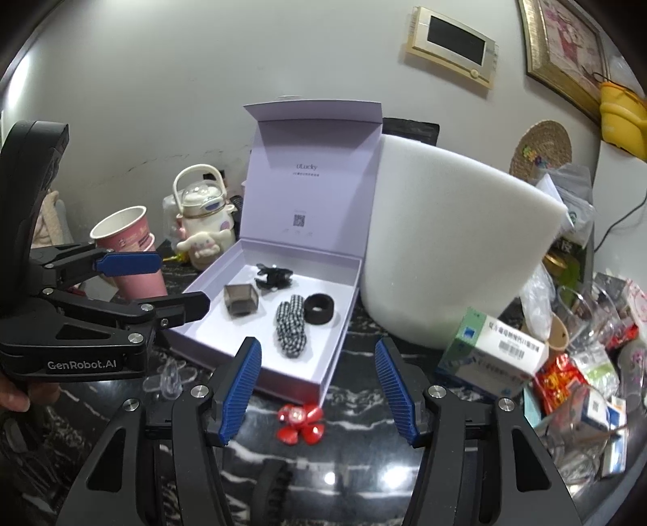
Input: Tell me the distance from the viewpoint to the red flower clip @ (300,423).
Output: ~213 mm
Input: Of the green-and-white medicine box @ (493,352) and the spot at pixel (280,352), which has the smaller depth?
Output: the green-and-white medicine box @ (493,352)
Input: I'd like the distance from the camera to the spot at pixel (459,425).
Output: ~57 mm
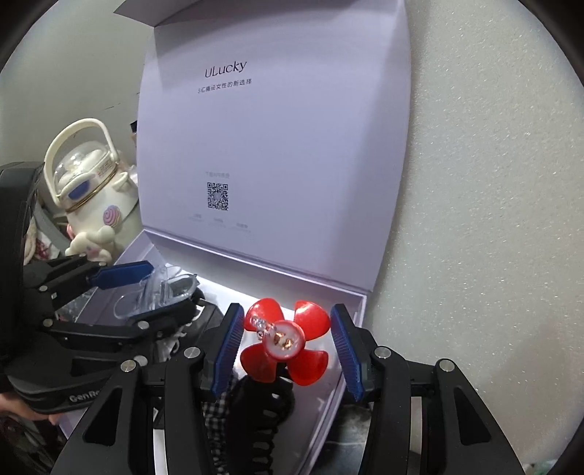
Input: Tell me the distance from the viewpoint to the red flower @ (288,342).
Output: ~93 mm
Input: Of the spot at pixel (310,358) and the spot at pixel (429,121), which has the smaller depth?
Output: the spot at pixel (429,121)
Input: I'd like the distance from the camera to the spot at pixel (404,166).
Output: ~96 mm
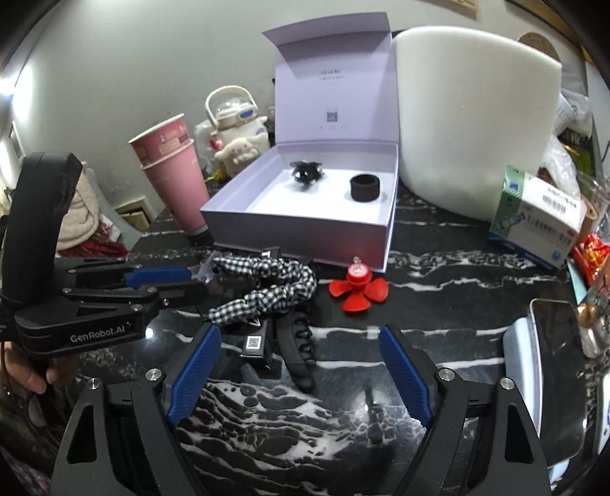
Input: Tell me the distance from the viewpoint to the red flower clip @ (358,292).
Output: ~207 mm
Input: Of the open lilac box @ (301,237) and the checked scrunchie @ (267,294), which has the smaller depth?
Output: the checked scrunchie
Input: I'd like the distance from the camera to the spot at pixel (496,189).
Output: ~207 mm
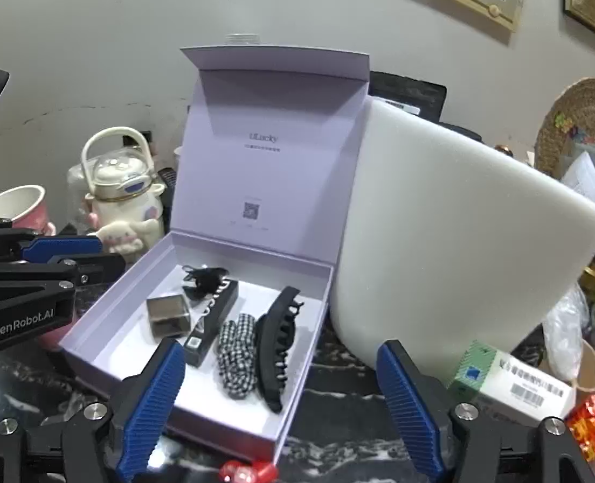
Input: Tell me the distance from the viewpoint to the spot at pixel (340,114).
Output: ~363 mm
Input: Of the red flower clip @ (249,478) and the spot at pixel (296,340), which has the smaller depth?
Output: the red flower clip @ (249,478)
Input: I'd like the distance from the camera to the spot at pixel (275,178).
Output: ~385 mm
